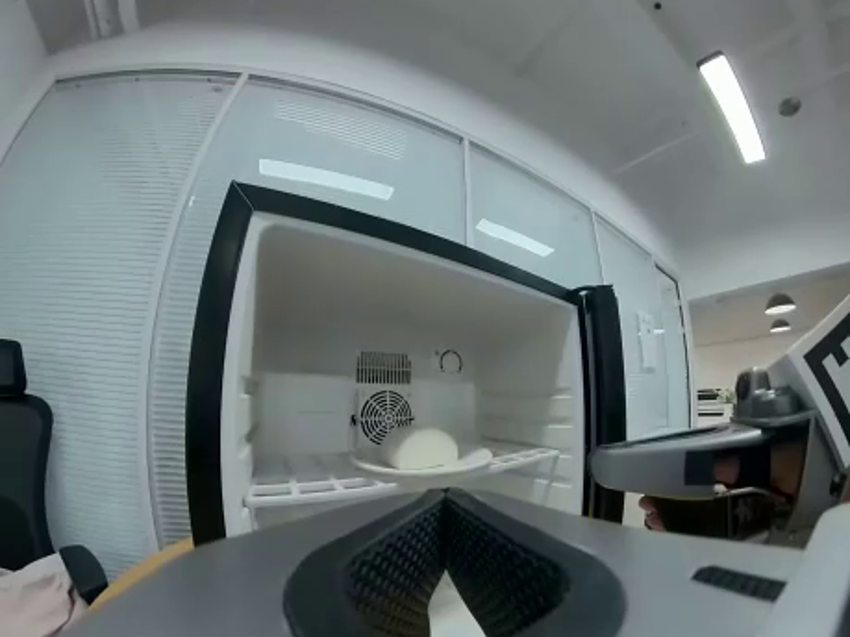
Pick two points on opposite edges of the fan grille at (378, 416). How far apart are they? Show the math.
Real size ~ 7.8 cm
Endpoints: (361, 429), (405, 398)
Size in the image = sqrt((405 - 361)**2 + (429 - 398)**2) = 54 px
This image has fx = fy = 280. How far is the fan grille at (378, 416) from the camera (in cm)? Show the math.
Distance from the camera = focal length * real size / size in the image = 280 * 7.8 / 54 = 40.4 cm
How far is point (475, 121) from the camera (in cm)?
129.6
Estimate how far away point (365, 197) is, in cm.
94.9
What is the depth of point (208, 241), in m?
0.67
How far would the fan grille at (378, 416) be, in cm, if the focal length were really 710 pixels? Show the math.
Distance from the camera = focal length * real size / size in the image = 710 * 7.8 / 54 = 102.6 cm
